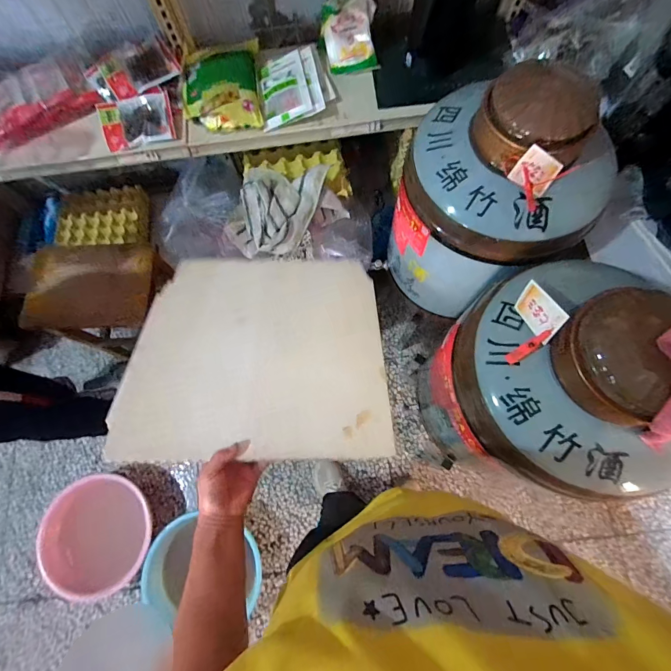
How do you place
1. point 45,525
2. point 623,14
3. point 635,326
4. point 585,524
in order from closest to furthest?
point 635,326, point 623,14, point 45,525, point 585,524

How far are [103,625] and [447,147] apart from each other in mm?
1677

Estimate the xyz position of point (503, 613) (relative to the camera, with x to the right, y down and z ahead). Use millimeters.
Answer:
(105, 174, 217)

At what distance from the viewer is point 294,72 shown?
884 millimetres

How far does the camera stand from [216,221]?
1.222 meters

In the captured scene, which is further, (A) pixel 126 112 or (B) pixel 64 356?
(B) pixel 64 356

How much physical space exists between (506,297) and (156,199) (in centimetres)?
135.9

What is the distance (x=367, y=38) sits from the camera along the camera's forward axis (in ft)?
2.840

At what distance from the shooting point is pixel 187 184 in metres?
1.225

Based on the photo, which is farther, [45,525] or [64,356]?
[64,356]

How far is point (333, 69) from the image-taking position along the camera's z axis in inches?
35.58

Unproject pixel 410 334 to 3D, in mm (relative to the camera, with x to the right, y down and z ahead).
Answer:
(301, -3, 1386)

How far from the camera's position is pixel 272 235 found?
2.905 ft

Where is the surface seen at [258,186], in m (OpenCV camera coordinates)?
(-0.197, -0.383, 0.889)

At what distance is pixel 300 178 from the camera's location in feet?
2.973

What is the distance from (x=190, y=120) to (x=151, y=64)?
0.533ft

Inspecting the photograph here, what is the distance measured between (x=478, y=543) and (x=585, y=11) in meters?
1.297

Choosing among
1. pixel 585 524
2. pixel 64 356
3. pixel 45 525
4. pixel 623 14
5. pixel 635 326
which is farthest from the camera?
pixel 64 356

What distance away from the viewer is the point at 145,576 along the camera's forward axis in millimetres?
1083

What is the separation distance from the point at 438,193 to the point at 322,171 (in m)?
0.382

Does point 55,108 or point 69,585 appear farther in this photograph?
point 69,585

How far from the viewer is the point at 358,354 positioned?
0.563 metres

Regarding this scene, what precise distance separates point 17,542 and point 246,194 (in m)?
1.409
